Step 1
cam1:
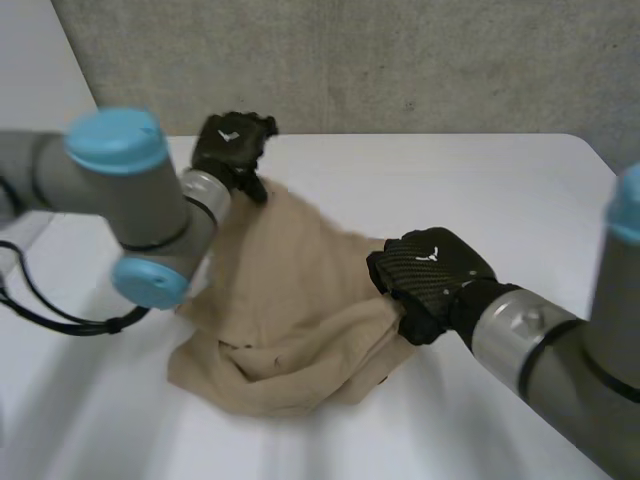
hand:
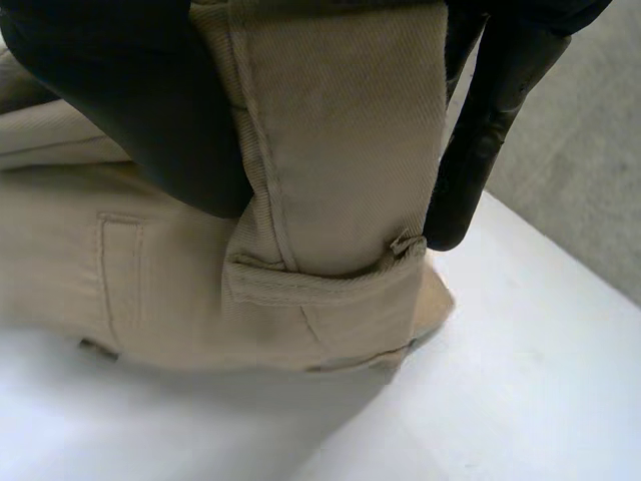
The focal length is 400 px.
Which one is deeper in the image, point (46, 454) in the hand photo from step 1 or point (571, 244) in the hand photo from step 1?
point (571, 244) in the hand photo from step 1
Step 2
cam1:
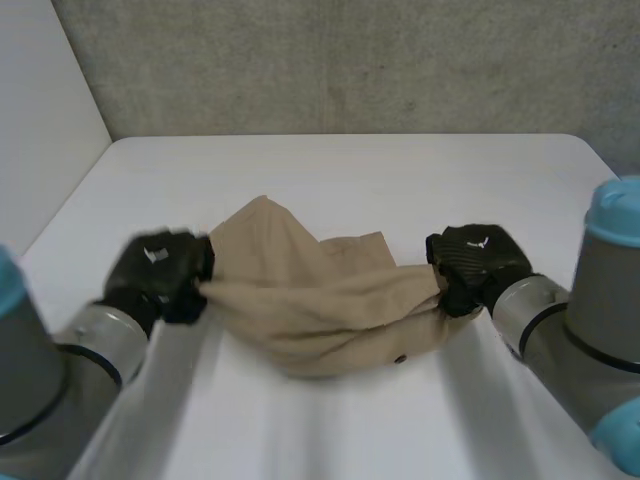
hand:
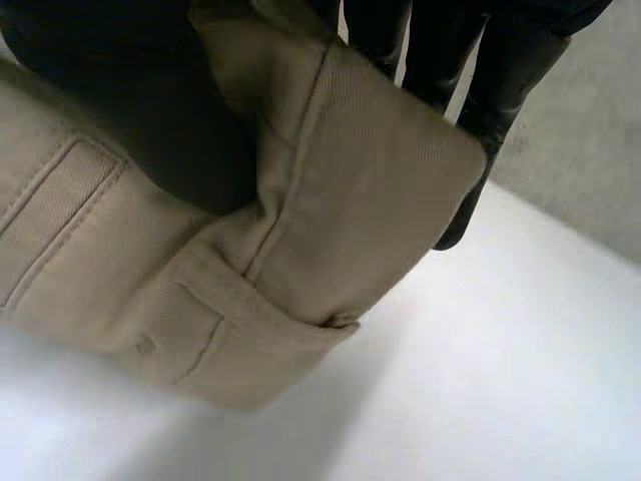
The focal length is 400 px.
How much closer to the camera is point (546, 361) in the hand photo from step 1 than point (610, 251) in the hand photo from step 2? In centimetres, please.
12.5 centimeters
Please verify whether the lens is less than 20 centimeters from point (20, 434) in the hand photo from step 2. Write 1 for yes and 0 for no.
0
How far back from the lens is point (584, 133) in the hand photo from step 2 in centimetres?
roughly 58.4 centimeters
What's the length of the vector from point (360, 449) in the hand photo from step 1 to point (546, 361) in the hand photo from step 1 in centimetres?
roughly 27.3 centimeters
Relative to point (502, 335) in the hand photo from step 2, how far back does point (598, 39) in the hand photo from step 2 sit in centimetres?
roughly 11.3 centimeters
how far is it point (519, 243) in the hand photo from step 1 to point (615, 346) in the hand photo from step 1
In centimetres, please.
roughly 19.6 centimeters
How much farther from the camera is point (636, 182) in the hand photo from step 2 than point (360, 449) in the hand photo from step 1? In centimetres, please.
20.9 centimeters
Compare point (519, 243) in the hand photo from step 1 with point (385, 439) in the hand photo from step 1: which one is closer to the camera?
point (385, 439) in the hand photo from step 1
